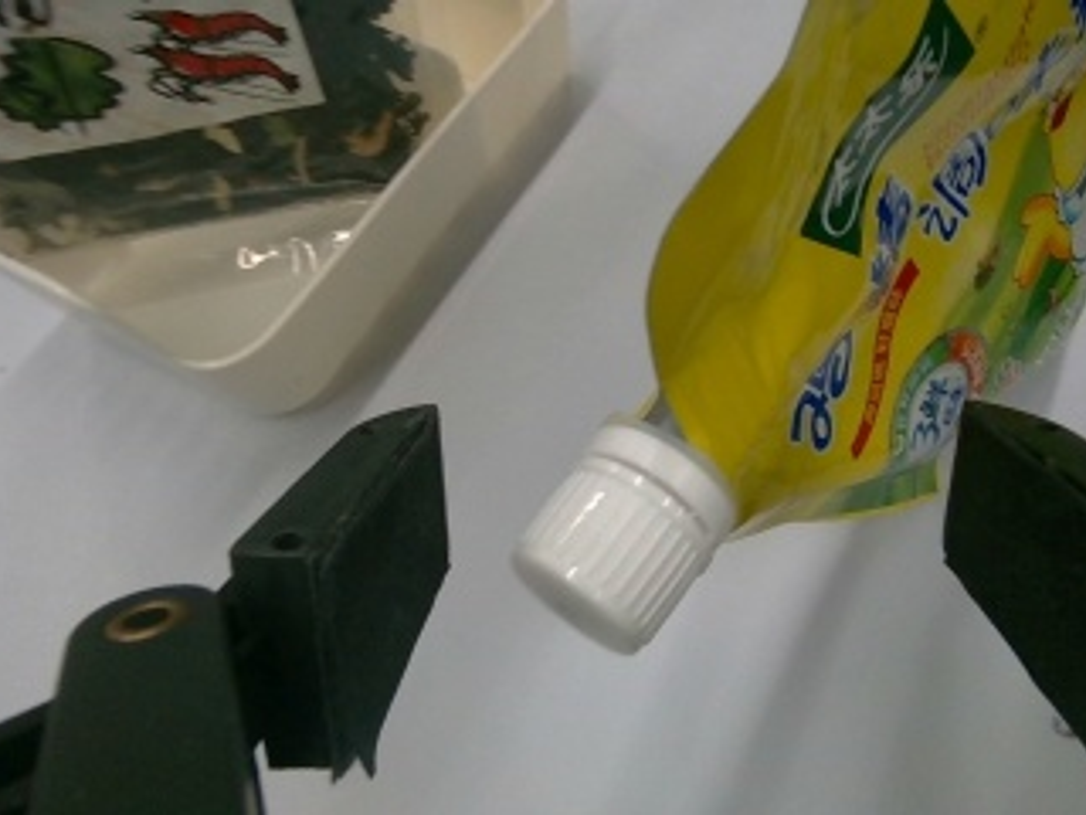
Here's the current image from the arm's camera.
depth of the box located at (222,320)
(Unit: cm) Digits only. 29.0
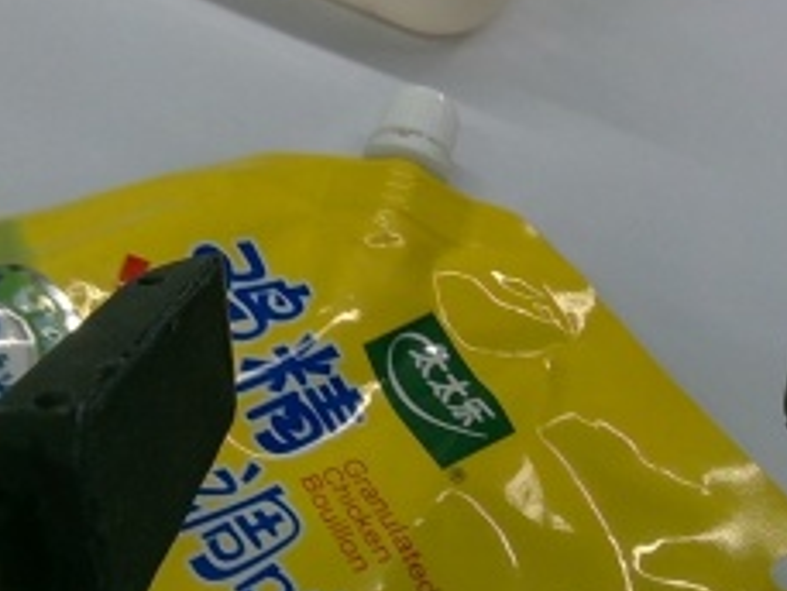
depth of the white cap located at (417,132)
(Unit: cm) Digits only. 17.6
